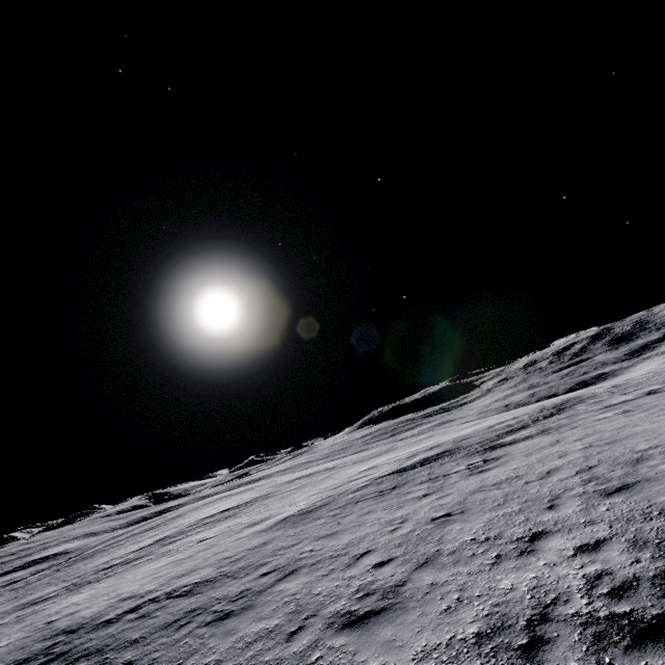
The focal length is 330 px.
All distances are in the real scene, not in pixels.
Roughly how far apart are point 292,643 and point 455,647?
3.00 metres

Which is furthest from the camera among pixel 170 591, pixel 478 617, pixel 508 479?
pixel 170 591

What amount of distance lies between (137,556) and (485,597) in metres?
27.3

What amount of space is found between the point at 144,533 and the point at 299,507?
3019 centimetres

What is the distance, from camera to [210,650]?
657 centimetres

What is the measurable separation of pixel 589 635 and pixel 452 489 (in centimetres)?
777

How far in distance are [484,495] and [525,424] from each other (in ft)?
40.7

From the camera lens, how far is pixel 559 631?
397 centimetres

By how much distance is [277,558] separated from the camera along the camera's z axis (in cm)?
1072

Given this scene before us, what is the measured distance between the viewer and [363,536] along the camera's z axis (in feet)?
32.1

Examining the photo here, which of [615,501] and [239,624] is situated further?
[239,624]

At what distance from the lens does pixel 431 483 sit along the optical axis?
13164 millimetres

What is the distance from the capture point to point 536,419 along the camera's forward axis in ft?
66.2

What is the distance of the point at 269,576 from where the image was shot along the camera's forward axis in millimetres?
9375

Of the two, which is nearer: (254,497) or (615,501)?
(615,501)

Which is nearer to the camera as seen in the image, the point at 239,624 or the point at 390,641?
the point at 390,641

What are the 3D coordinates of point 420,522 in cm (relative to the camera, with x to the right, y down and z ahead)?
(244, 526, 923)

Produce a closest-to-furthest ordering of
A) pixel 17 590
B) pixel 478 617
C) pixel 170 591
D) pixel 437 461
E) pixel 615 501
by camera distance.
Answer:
pixel 478 617 < pixel 615 501 < pixel 170 591 < pixel 437 461 < pixel 17 590

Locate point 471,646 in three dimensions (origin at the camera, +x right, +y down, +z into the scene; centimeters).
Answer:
(177, 401, 425)

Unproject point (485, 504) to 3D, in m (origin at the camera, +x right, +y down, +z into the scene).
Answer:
(4.04, 4.53, 8.77)

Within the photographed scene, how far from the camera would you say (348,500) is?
628 inches

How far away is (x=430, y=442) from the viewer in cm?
2823

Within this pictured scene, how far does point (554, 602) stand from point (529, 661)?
3.42 ft
